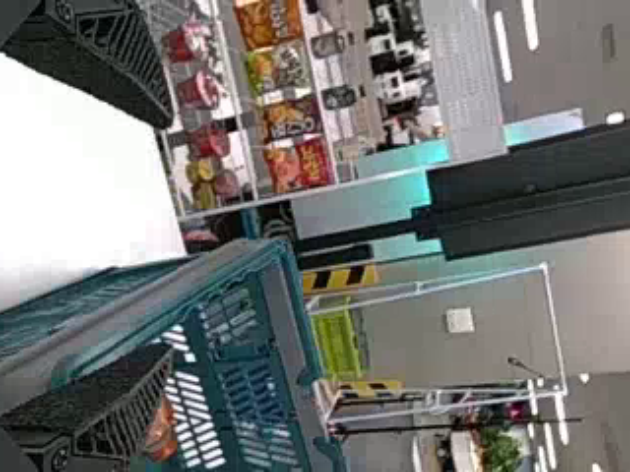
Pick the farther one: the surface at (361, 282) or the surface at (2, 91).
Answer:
Between the surface at (361, 282) and the surface at (2, 91), the more distant from the lens is the surface at (361, 282).
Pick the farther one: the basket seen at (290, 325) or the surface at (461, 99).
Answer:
Between the basket seen at (290, 325) and the surface at (461, 99), the more distant from the lens is the surface at (461, 99).
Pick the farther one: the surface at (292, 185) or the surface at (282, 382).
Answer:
Between the surface at (292, 185) and the surface at (282, 382), the more distant from the lens is the surface at (292, 185).
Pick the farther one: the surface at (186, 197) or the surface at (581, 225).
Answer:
Between the surface at (186, 197) and the surface at (581, 225), the more distant from the lens is the surface at (186, 197).
